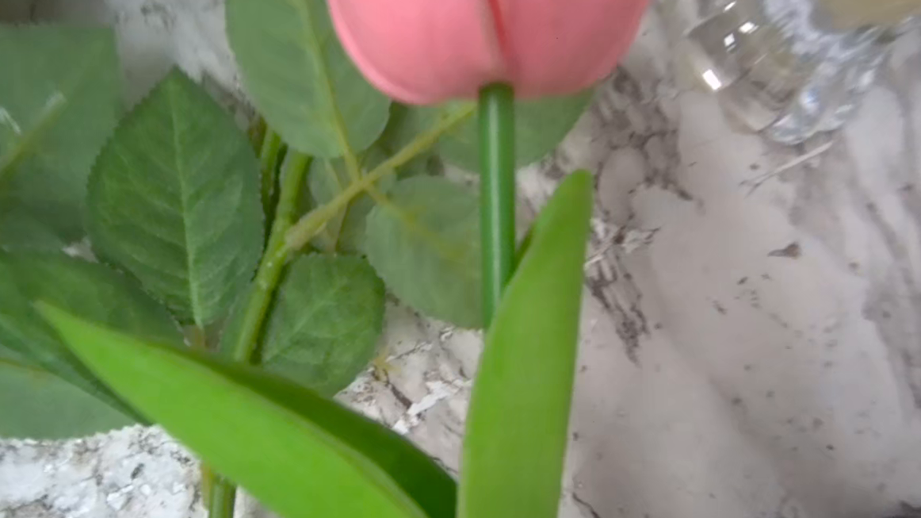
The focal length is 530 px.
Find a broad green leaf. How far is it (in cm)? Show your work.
Pixel: (175, 182)
Opposite edges: (132, 274), (241, 130)
Span in the image = √((241 - 132)² + (274 - 130)²) = 181 px
True span ≈ 4.3 cm
Distance from the camera = focal length × true span / span in the image = 530 × 4.3 / 181 = 12.6 cm
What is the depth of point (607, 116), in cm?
18.1
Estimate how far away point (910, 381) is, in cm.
21.0
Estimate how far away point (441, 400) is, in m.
0.162
